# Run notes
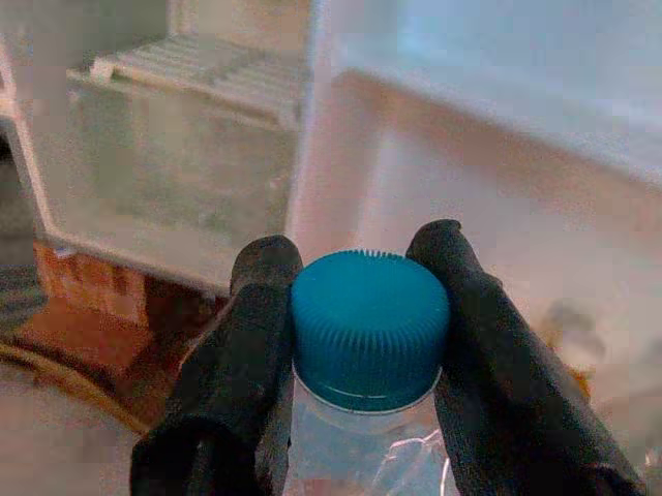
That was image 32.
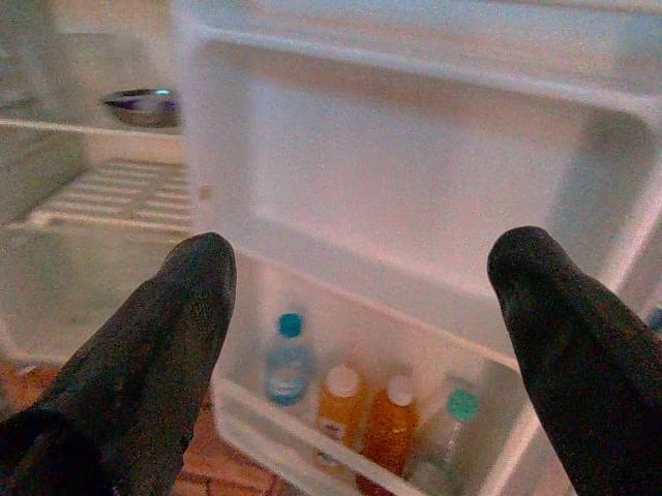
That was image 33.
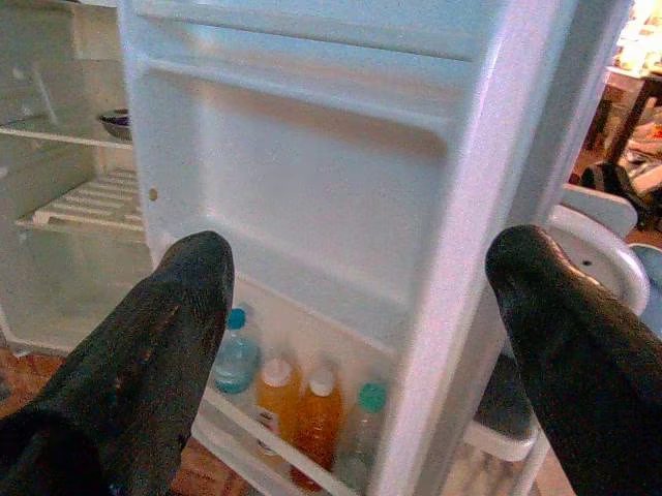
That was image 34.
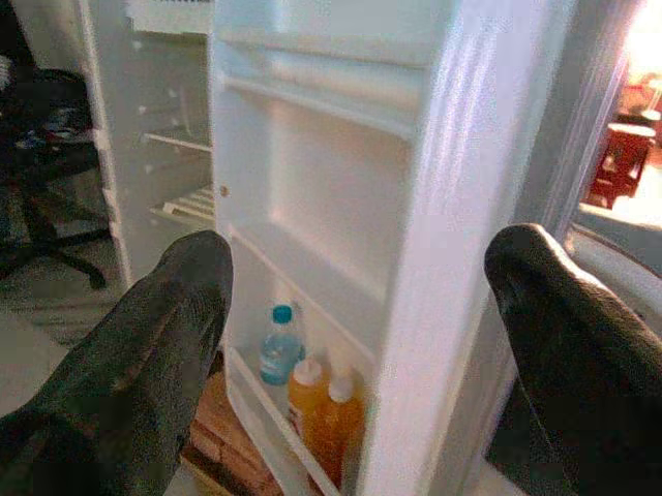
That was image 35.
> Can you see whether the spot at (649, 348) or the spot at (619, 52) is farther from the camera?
The spot at (619, 52)
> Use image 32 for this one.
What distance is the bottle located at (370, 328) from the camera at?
Approximately 3 inches
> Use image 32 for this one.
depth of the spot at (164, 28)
Approximately 27 inches
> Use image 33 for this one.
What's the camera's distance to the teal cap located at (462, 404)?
Approximately 17 inches
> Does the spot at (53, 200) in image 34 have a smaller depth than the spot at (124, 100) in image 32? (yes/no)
No
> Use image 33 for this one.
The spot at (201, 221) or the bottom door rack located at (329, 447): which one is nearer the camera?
The spot at (201, 221)
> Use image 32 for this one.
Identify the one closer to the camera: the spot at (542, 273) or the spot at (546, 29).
The spot at (546, 29)
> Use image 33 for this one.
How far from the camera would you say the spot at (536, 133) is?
Approximately 11 inches
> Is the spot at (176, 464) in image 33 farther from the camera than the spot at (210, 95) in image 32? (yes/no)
No
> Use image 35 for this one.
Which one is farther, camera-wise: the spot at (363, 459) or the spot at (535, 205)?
The spot at (363, 459)
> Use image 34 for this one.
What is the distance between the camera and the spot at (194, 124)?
Approximately 18 inches
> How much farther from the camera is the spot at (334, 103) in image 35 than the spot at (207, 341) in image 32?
12 inches
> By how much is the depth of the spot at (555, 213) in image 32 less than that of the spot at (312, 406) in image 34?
10 inches
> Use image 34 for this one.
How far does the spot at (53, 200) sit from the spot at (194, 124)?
Approximately 21 inches
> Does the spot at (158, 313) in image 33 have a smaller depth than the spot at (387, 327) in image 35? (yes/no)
Yes
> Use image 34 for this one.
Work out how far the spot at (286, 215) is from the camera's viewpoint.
Approximately 17 inches
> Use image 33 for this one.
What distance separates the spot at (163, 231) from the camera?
Approximately 26 inches
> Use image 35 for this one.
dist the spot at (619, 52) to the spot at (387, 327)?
Approximately 8 inches
